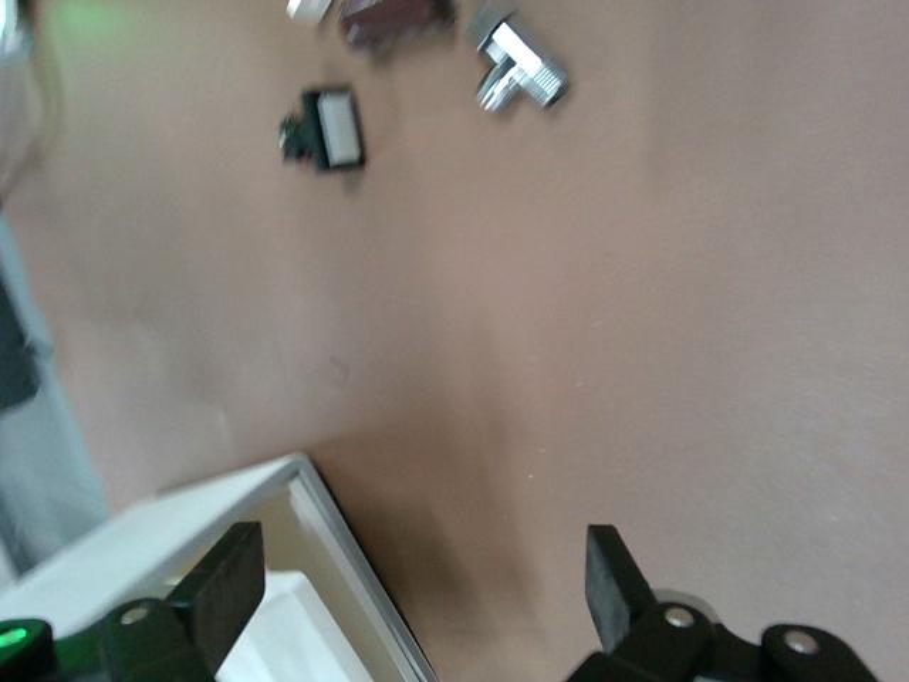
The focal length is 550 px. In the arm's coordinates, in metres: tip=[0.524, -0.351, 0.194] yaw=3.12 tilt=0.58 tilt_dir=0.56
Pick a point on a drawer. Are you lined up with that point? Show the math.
Drawer: pixel (316, 563)
Spot straight below the gripper: (603, 335)
Offset right in the image ≈ -0.246 m
Offset up in the image ≈ -0.269 m
Image right, in the arm's axes = (cos(yaw), sin(yaw)) = (cos(3.12), sin(3.12)) = (-1.000, 0.022)
Image up, in the arm's axes = (-sin(yaw), cos(yaw)) = (-0.022, -1.000)
Move = offset right · image right + offset up · image up = -0.246 · (-1.000, 0.022) + (-0.269) · (-0.022, -1.000) = (0.252, 0.264) m
Target = tip + move = (0.524, -0.351) + (0.252, 0.264) = (0.776, -0.087) m
Distance to move = √(0.252² + 0.264²) = 0.365 m
Lined up (within 0.02 m)? 0.365 ≥ 0.02, so no
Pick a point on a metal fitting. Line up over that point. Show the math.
Metal fitting: pixel (517, 73)
Spot straight below the gripper: (603, 335)
Offset right in the image ≈ -0.050 m
Offset up in the image ≈ 0.142 m
Image right, in the arm's axes = (cos(yaw), sin(yaw)) = (cos(3.12), sin(3.12)) = (-1.000, 0.022)
Image up, in the arm's axes = (-sin(yaw), cos(yaw)) = (-0.022, -1.000)
Move = offset right · image right + offset up · image up = -0.050 · (-1.000, 0.022) + 0.142 · (-0.022, -1.000) = (0.047, -0.143) m
Target = tip + move = (0.524, -0.351) + (0.047, -0.143) = (0.571, -0.494) m
Distance to move = √(0.047² + (-0.143)²) = 0.151 m
Already lined up (within 0.02 m)? 0.151 ≥ 0.02, so no
